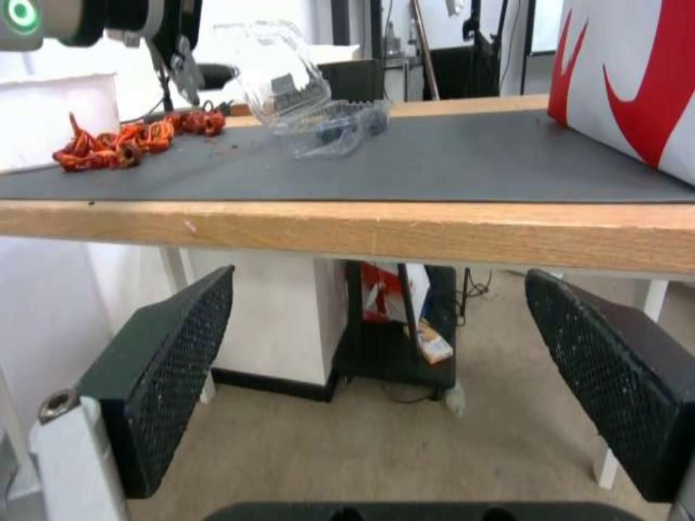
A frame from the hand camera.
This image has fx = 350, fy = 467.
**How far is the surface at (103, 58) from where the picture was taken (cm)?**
100.5 cm

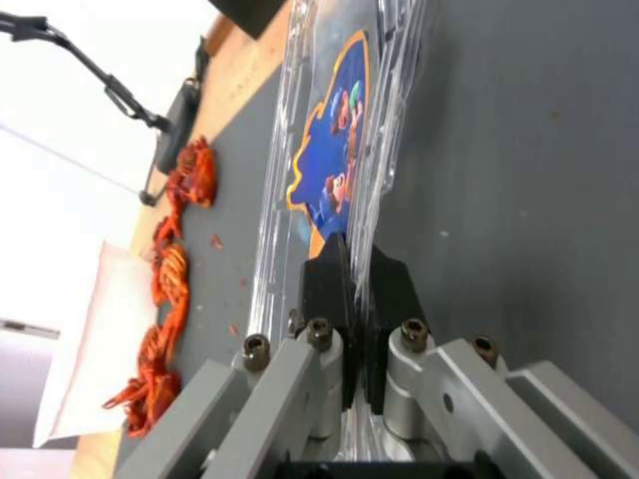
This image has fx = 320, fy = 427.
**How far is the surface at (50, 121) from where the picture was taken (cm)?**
88.1 cm

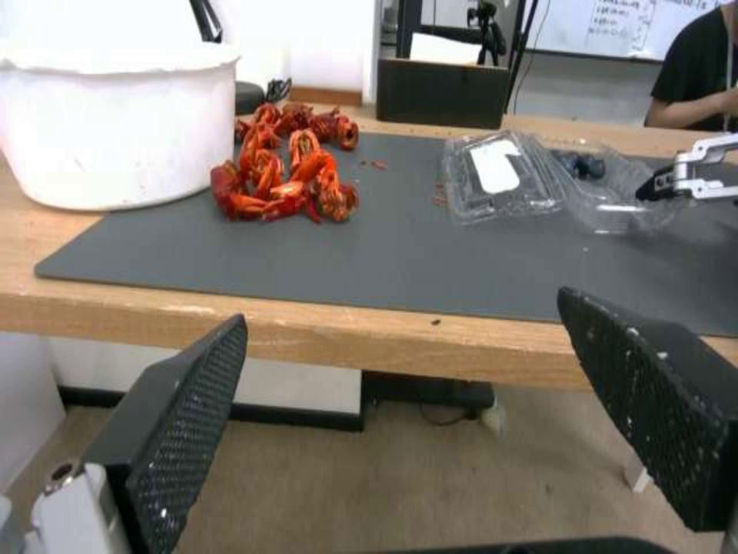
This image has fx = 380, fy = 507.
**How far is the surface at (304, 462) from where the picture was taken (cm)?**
108.0 cm

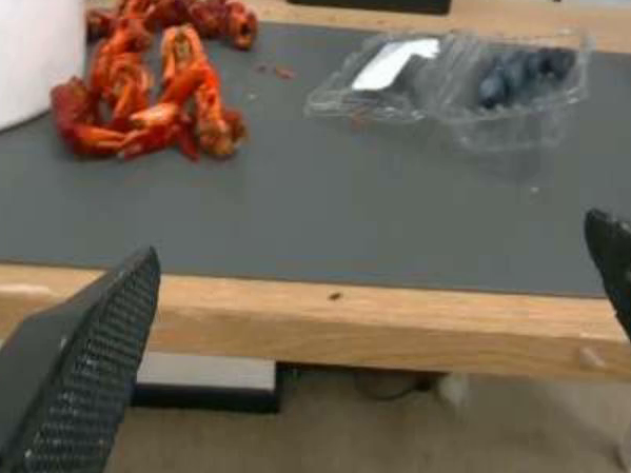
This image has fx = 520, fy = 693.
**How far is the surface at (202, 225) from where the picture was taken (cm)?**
28.8 cm

